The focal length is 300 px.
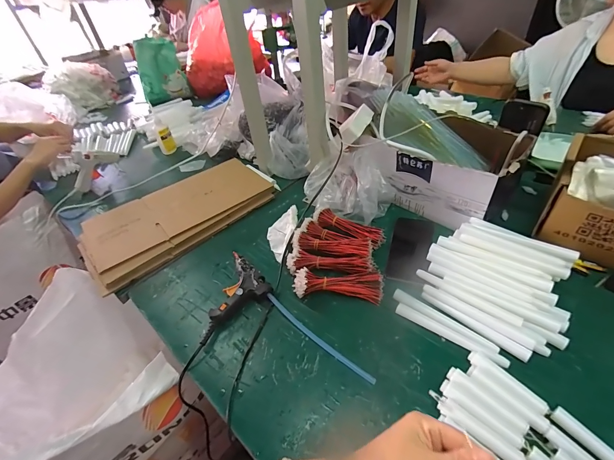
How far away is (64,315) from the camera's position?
58.2 cm

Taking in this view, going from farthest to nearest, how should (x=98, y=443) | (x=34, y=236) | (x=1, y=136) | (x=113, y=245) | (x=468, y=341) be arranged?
(x=1, y=136) → (x=34, y=236) → (x=113, y=245) → (x=98, y=443) → (x=468, y=341)

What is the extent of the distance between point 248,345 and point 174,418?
0.942ft

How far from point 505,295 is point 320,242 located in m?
0.299

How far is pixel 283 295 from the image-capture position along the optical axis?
51.1cm

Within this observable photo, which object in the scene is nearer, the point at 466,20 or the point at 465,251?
the point at 465,251

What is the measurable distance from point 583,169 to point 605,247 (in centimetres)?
16.3

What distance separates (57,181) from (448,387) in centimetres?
112.2

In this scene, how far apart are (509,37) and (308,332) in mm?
2203

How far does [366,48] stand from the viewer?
1000 mm

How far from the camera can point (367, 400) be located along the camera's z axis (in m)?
0.381

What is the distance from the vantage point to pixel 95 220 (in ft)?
2.330

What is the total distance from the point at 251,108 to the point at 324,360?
0.554 meters

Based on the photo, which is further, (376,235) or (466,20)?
(466,20)

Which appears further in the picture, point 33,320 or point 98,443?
point 33,320

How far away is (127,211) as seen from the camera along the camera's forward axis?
703 millimetres

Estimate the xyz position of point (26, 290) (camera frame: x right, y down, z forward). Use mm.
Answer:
(-812, 175, 870)

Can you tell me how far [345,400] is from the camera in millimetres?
384

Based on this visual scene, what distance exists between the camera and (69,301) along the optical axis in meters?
0.594

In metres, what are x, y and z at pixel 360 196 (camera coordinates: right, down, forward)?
(0.102, -0.064, 0.569)

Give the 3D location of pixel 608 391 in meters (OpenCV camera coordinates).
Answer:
(0.363, 0.195, 0.361)

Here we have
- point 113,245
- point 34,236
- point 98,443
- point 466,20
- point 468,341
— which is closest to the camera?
point 468,341

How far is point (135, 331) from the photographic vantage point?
2.341 feet
